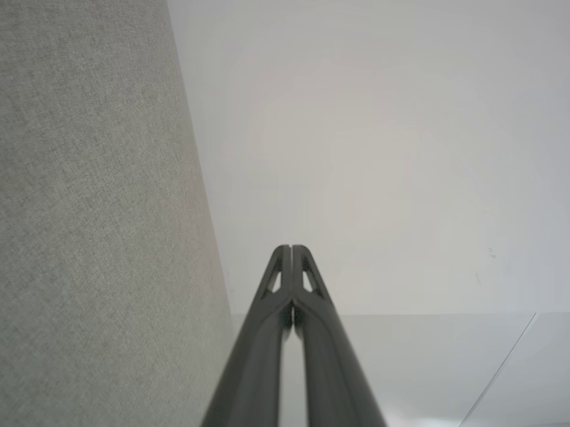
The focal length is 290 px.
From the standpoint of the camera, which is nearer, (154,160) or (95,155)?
(95,155)

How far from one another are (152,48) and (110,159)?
0.118 metres

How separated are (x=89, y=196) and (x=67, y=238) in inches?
1.09

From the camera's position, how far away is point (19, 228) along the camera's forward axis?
0.415 ft

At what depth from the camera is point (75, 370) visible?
15.8 cm

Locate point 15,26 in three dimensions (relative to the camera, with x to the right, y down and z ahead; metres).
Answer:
(-0.122, -0.084, 0.119)

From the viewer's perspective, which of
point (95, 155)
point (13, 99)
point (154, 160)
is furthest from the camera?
point (154, 160)

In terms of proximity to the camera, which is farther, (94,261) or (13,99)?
(94,261)

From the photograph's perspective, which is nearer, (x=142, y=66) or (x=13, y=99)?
(x=13, y=99)

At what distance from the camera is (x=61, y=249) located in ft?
0.488

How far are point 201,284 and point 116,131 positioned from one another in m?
0.194

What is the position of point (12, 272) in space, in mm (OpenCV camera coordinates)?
(-121, 26, 124)

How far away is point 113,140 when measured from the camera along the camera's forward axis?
0.609 ft

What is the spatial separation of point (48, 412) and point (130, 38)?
0.242 metres

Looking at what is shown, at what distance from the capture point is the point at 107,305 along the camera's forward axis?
18.1cm

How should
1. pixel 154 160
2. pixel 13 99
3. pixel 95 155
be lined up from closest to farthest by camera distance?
1. pixel 13 99
2. pixel 95 155
3. pixel 154 160

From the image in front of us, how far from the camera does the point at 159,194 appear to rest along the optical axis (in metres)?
0.243

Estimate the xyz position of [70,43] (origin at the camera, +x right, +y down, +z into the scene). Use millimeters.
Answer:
(-120, -95, 151)

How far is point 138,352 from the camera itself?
21.2 cm

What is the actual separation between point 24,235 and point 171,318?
15.4 centimetres

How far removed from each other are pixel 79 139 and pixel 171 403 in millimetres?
236

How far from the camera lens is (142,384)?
217 millimetres

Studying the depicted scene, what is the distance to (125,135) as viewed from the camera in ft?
0.654
